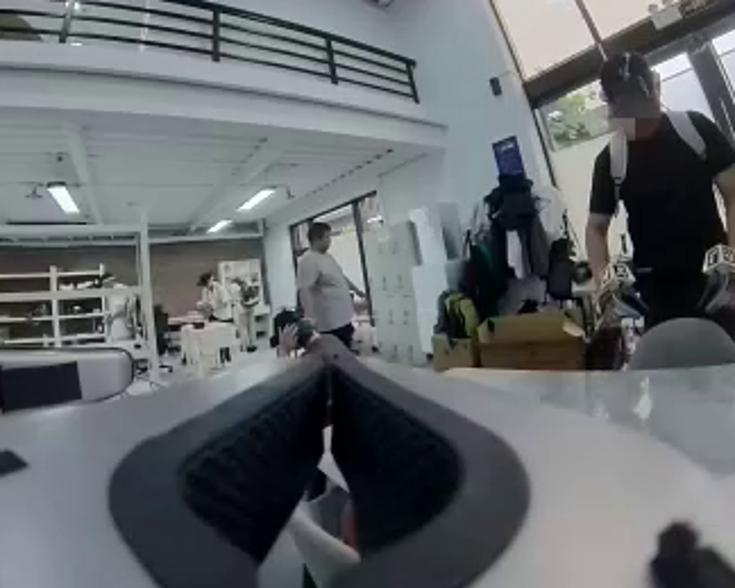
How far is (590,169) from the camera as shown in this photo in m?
3.02

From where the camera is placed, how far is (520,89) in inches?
125.56

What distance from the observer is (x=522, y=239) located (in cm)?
321.2

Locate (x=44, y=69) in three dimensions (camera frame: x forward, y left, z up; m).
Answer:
(1.379, 2.224, 1.371)

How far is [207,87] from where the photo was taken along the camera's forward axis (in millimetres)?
2145

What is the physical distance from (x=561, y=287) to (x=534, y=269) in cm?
33.9

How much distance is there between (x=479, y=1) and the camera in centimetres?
308.9

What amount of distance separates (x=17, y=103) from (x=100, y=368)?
109.20 inches

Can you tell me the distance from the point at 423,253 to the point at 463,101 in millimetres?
1927

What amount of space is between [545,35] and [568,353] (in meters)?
3.24

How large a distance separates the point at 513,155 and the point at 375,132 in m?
1.50

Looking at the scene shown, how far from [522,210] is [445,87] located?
194.6 cm

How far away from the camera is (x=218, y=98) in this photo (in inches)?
87.18

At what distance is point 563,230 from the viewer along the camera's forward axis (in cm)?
302.3

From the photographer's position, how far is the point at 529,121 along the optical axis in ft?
10.52

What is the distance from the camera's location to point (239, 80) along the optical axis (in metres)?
2.23

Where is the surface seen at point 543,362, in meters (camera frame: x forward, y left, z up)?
(2.804, -1.434, -0.608)

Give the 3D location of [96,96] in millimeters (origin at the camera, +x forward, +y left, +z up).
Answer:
(1664, 1899, 1258)
